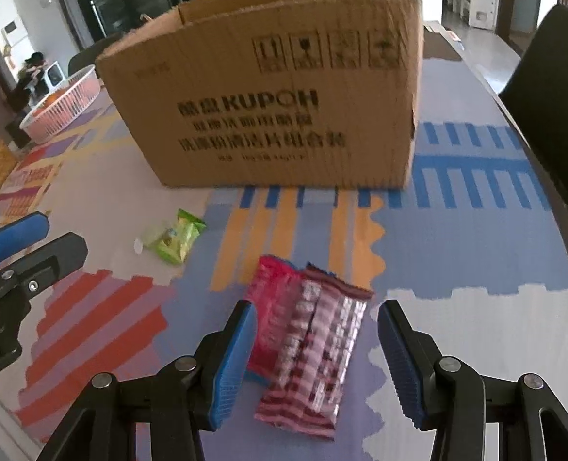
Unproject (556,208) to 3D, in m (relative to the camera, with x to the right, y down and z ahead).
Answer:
(0.231, -0.018, 0.177)

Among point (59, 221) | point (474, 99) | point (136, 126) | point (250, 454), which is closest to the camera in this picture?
point (250, 454)

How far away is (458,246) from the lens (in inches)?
7.35

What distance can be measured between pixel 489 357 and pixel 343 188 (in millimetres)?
169

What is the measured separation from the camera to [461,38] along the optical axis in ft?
6.874

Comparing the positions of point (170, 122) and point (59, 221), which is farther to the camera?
point (59, 221)

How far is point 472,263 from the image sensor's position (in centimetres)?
17.6

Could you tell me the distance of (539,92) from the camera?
44.3 centimetres

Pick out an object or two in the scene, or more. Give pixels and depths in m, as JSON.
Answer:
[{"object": "pink striped snack packet", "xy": [313, 348], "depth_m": 0.152}]

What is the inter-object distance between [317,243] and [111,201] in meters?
0.246

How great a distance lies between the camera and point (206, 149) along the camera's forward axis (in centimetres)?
22.8

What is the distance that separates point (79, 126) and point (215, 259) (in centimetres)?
53.8

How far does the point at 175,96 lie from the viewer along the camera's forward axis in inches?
7.37

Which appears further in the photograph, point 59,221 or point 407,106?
point 59,221

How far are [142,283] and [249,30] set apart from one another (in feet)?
0.666

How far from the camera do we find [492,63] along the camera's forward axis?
1.728m

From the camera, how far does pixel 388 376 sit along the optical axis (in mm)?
151

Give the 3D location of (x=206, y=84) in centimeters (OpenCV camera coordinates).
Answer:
(-5.3, -9.5, 17.4)
